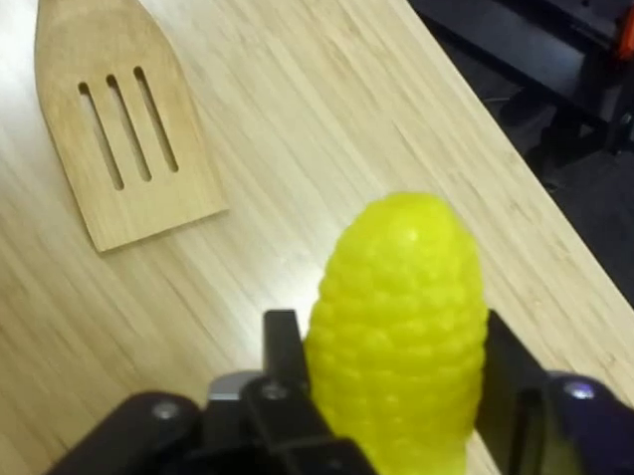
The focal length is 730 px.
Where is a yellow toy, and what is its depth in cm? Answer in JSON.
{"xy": [394, 343], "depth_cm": 14.3}
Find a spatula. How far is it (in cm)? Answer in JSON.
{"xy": [119, 112], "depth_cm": 30.2}
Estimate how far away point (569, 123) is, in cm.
47.6
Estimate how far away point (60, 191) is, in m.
0.29
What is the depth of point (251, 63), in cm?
31.7
